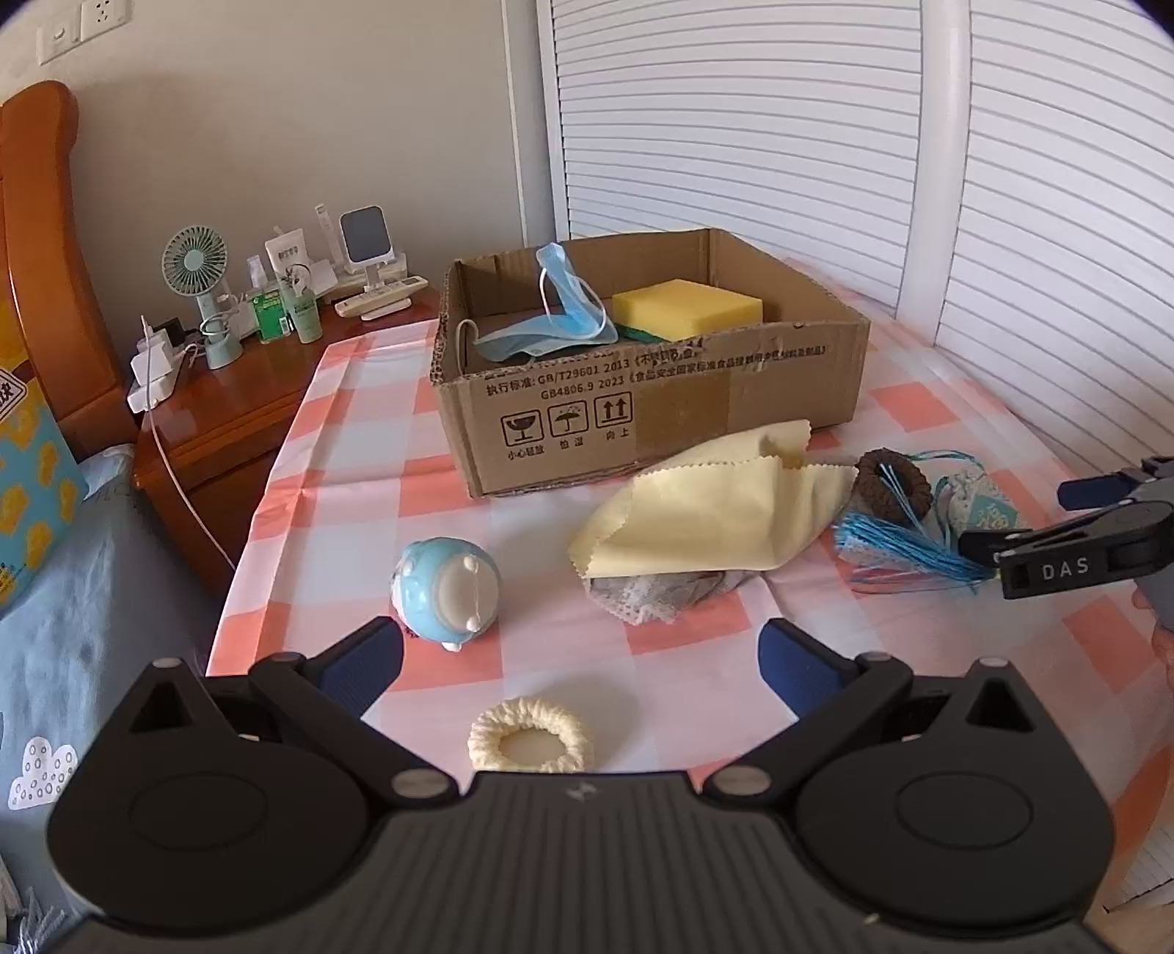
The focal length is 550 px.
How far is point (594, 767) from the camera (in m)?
0.19
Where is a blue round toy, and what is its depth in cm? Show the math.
Location: (446, 584)
Endpoints: (396, 567), (496, 613)
Span in the image = sqrt((496 - 396)**2 + (613 - 567)**2) = 110 px
True span ~ 4.6 cm
Depth = focal length * true span / span in the image = 550 * 4.6 / 110 = 23.0 cm
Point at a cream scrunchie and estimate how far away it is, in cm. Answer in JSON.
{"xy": [519, 713], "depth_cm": 19.7}
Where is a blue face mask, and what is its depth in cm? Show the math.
Location: (580, 323)
Endpoints: (489, 360), (589, 286)
Span in the image = sqrt((589 - 489)**2 + (360 - 286)**2) = 124 px
True span ~ 8.9 cm
Depth = focal length * true span / span in the image = 550 * 8.9 / 124 = 39.5 cm
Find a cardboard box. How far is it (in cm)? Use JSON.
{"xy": [580, 415], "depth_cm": 27.8}
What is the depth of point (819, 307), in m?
0.33
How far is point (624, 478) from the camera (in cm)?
31.1
